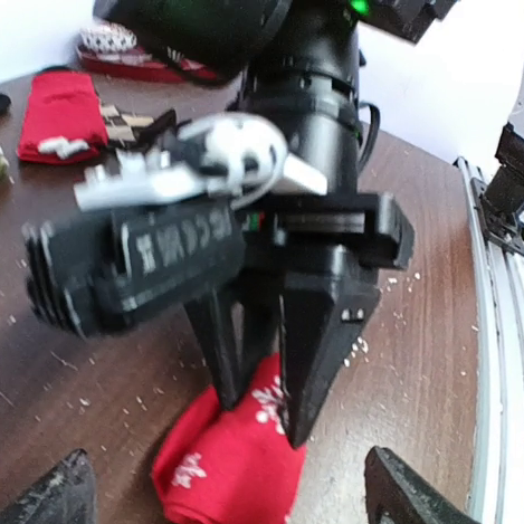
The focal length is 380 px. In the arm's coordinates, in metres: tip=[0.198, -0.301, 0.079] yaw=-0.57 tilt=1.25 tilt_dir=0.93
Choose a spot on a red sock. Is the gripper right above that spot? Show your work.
Red sock: pixel (228, 468)
Where the gripper would land: (212, 498)
Error right in the image ≈ 0.005 m
Error up in the image ≈ 0.012 m
Image right, in the arm's axes = (cos(yaw), sin(yaw)) = (cos(-0.57), sin(-0.57)) = (0.842, -0.540)
Image up, in the arm's axes = (-sin(yaw), cos(yaw)) = (0.540, 0.842)
Move = error right × image right + error up × image up = 0.005 × (0.842, -0.540) + 0.012 × (0.540, 0.842) = (0.011, 0.007) m
Target = tip + move = (0.198, -0.301) + (0.011, 0.007) = (0.209, -0.294) m
Distance to move = √(0.011² + 0.007²) = 0.013 m
Lined up (within 0.02 m)? 0.013 < 0.02, so yes
